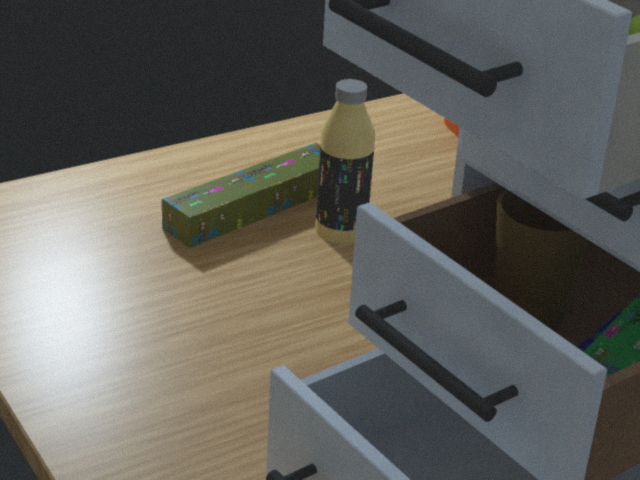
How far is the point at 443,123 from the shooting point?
1.581 metres

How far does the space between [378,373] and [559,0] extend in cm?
43.3

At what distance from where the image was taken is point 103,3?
13.131 ft

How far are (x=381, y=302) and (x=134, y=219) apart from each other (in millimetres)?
476

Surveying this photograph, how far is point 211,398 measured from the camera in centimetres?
111.4

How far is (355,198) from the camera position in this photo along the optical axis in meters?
1.311

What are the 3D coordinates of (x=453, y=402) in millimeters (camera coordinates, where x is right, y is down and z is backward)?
(93, 113, -909)

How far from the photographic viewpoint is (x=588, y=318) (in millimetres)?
1013

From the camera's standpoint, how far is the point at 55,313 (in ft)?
3.959

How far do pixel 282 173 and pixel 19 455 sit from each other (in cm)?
109.1

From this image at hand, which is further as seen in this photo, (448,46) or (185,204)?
(185,204)

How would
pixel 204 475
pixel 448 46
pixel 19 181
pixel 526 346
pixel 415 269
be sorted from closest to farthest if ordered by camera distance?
pixel 448 46, pixel 526 346, pixel 415 269, pixel 204 475, pixel 19 181

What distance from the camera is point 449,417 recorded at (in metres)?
1.088

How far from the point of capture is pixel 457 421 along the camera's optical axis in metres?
1.084

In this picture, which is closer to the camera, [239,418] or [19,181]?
[239,418]

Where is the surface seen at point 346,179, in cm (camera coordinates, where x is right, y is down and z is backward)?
(2.6, -6.0, -129.7)

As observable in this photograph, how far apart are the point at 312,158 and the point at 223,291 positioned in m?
0.227
